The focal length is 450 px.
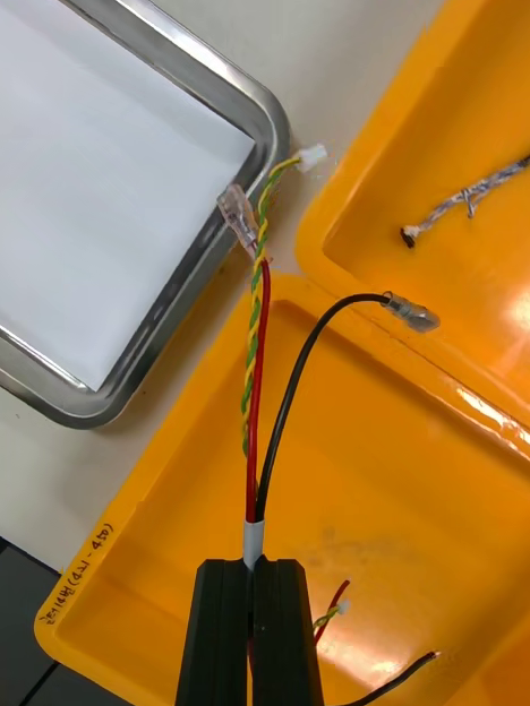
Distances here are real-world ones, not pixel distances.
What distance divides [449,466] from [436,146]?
8.87 inches

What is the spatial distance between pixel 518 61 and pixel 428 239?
119 millimetres

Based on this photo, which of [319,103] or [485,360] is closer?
[319,103]

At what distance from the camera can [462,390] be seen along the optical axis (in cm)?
25.8

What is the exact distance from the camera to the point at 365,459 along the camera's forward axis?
1.100 feet

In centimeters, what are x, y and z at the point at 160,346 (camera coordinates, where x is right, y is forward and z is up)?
(-7.0, 29.7, 0.4)

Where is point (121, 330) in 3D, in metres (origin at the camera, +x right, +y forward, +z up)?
(-0.104, 0.322, 0.016)

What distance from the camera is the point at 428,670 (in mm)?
367

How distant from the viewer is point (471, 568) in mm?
350

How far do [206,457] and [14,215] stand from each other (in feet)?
0.730

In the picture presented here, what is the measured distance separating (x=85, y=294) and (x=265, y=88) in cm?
18.1

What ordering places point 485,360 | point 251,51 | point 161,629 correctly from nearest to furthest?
point 251,51
point 485,360
point 161,629

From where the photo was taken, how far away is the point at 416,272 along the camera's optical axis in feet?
1.015

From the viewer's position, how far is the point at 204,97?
291 millimetres

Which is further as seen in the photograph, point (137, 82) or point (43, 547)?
point (43, 547)

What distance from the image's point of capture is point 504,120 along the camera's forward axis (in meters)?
0.291

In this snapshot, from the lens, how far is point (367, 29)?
284 millimetres
